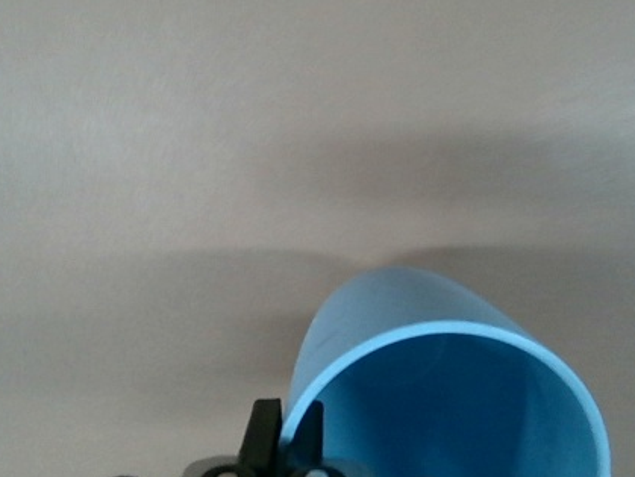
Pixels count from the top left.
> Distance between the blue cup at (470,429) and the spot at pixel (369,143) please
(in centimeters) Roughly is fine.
12
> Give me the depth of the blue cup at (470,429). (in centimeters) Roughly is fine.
19
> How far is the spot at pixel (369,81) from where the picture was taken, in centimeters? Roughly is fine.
24
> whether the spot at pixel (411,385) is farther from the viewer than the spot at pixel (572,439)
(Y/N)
Y
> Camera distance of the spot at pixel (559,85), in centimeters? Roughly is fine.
24
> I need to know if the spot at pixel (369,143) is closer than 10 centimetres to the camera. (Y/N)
N
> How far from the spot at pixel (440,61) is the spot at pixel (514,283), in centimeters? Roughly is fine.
10
